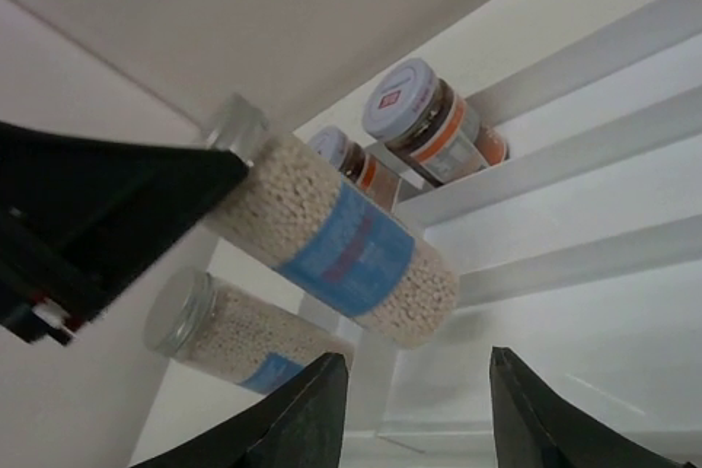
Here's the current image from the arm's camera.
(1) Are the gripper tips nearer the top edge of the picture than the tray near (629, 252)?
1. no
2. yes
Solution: 1. no
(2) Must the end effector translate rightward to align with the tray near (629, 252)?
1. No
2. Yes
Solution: 2. Yes
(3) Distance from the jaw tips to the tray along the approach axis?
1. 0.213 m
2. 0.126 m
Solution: 2. 0.126 m
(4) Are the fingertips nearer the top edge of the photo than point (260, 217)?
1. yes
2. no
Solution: 2. no
